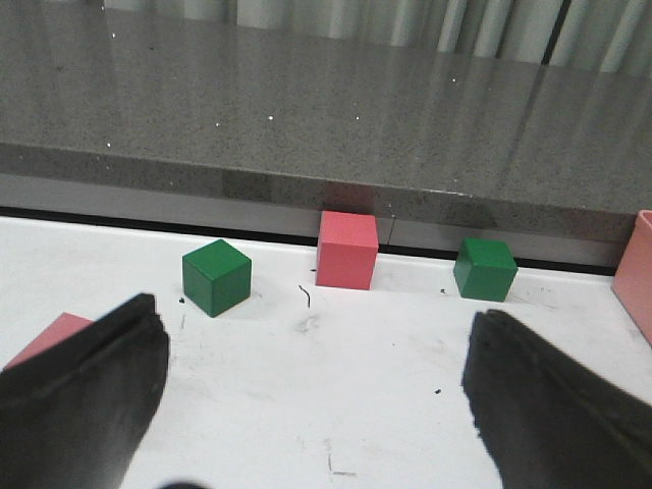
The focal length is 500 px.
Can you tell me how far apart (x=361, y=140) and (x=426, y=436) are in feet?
1.197

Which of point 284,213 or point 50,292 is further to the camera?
point 284,213

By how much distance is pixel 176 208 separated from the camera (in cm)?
57.3

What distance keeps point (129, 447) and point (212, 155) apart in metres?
0.484

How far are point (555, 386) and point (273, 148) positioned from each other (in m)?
0.530

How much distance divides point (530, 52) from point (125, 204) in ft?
3.018

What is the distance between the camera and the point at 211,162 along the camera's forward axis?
544mm

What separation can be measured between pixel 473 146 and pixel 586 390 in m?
0.623

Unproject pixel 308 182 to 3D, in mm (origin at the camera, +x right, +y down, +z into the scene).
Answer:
(-20, -43, 547)

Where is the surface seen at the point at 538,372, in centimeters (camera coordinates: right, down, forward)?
(3.6, 2.6, 8.6)

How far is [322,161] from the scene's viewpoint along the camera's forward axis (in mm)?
578

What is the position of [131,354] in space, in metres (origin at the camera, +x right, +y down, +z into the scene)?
(-0.036, 0.024, 0.093)

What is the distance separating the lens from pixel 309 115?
0.689 metres

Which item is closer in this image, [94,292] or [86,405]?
[86,405]

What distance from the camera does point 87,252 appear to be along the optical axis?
53.9cm

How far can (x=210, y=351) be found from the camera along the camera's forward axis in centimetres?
44.7

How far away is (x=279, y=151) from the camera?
0.587 meters

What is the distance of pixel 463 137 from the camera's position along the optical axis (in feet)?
2.265

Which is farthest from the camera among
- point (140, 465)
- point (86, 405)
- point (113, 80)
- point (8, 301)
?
point (113, 80)

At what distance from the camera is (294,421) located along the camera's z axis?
15.77 inches

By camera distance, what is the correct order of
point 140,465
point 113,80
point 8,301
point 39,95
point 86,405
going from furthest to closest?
point 113,80, point 39,95, point 8,301, point 140,465, point 86,405

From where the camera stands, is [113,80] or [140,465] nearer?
[140,465]

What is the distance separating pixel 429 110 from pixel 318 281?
1.203ft
